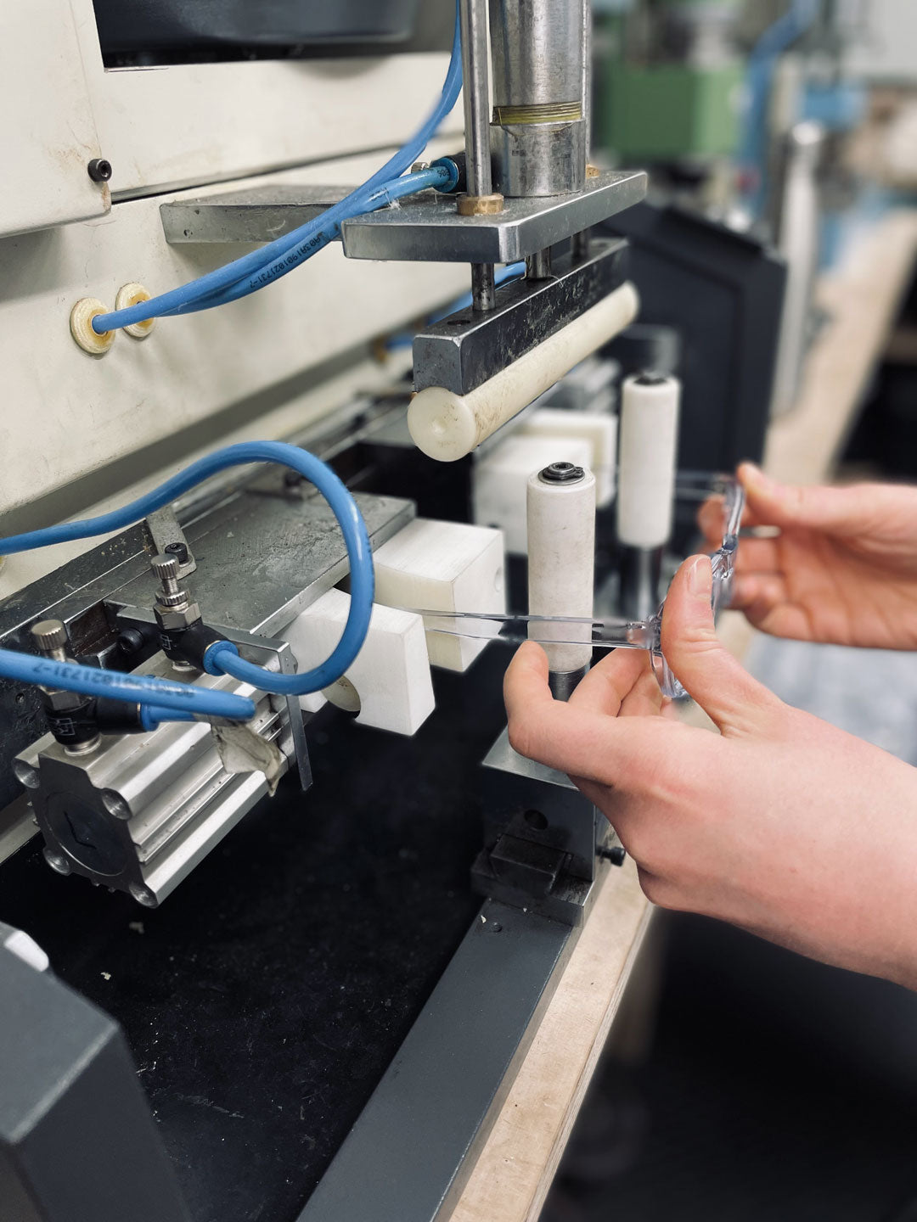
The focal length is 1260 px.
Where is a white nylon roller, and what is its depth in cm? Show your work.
Position in the image: (513, 383)
Opposite edges: (417, 446), (637, 299)
Apparent span = sqrt((637 - 417)**2 + (446 - 299)**2) = 265 px
Real span ~ 12.3 cm
Distance = focal length * real span / apparent span = 1260 * 12.3 / 265 = 58.5 cm
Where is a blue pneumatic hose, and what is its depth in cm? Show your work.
Position in the image: (323, 233)
Opposite edges: (100, 316), (452, 163)
Apparent span = sqrt((452 - 100)**2 + (316 - 163)**2) = 384 px
Real span ~ 18.2 cm
Distance = focal length * real span / apparent span = 1260 * 18.2 / 384 = 59.7 cm
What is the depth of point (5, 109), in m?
0.53
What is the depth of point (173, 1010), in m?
0.61
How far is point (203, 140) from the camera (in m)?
0.68
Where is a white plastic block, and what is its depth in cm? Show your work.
Position in the image: (443, 580)
Opposite edges: (414, 518), (478, 653)
Apparent span = sqrt((478 - 414)**2 + (653 - 518)**2) = 149 px
Real span ~ 7.4 cm
Distance = focal length * real span / apparent span = 1260 * 7.4 / 149 = 62.6 cm
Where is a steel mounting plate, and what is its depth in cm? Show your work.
Position in the image: (491, 231)
Opposite edges: (344, 246), (644, 194)
Apparent span = sqrt((644 - 344)**2 + (246 - 194)**2) = 304 px
Real span ~ 13.5 cm
Distance = focal length * real span / apparent span = 1260 * 13.5 / 304 = 56.0 cm
